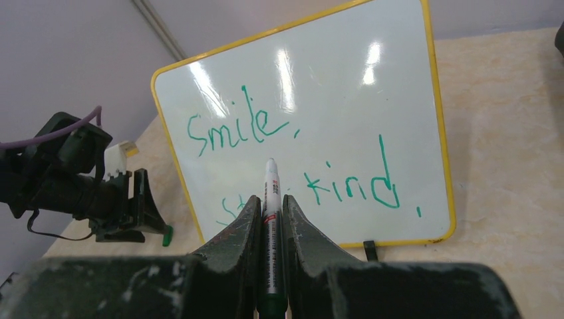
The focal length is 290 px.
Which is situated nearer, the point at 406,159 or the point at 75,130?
the point at 406,159

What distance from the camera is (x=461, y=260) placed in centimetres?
33.5

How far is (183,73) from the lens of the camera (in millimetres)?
376

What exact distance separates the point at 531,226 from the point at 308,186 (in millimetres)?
261

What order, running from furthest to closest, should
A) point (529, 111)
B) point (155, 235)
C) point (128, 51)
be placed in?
point (128, 51) → point (155, 235) → point (529, 111)

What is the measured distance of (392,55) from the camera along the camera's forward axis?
29.0 cm

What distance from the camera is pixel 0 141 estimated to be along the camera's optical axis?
2.009 ft

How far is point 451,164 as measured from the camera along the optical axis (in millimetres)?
412

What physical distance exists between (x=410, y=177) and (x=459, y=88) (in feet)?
0.914

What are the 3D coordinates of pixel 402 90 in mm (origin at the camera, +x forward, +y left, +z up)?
(295, -123, 73)

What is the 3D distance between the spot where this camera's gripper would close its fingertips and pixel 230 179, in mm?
261

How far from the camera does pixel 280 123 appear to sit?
352mm

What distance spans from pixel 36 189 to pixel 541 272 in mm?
578

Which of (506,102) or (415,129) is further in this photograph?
(506,102)

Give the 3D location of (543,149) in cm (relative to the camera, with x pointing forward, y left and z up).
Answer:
(37.6, -34.5, 1.6)

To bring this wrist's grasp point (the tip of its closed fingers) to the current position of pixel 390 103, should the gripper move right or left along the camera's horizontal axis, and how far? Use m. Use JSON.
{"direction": "right", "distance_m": 0.118}

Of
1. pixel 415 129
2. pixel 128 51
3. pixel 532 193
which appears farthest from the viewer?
pixel 128 51

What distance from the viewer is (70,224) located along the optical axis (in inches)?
27.10

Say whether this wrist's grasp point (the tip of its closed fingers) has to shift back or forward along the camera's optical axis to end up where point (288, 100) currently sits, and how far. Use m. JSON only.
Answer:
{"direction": "forward", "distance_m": 0.191}

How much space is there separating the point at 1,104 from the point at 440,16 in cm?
92.5

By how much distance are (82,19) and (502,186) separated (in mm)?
944

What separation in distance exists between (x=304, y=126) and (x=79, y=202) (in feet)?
1.050

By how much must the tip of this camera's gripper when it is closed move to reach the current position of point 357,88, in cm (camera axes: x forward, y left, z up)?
(16.1, -8.5, 9.9)

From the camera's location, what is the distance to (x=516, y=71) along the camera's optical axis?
46.6 cm

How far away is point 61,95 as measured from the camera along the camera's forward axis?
69.5cm

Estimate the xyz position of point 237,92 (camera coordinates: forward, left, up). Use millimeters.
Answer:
(359, 57, 85)

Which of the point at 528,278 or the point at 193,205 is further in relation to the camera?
the point at 193,205
